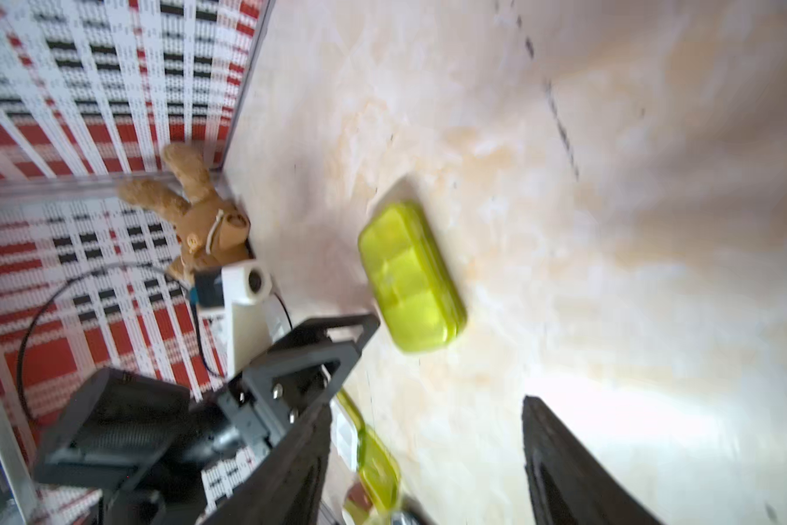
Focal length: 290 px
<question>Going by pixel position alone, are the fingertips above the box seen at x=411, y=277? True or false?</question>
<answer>False</answer>
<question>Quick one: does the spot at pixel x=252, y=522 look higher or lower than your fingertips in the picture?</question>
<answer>Lower</answer>
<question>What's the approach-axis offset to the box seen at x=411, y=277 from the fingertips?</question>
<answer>Approximately 4.5 in</answer>
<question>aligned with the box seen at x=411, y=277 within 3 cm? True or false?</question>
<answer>True</answer>
